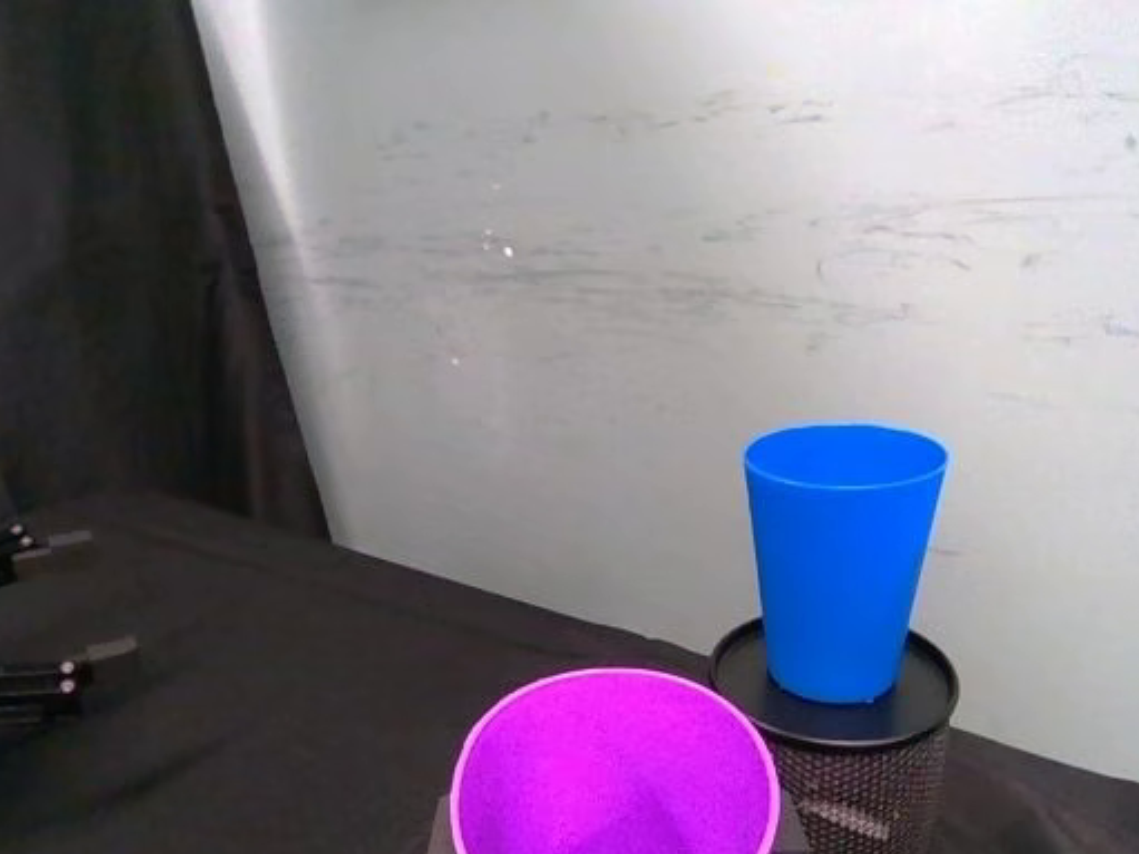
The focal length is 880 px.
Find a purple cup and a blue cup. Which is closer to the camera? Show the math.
Purple cup: pixel (614, 808), depth: about 17.0 cm
Blue cup: pixel (843, 491), depth: about 25.7 cm
Comparison: 17.0 < 25.7
Answer: purple cup
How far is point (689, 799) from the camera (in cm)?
16.5
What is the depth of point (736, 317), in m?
0.730
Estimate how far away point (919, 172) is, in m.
0.609
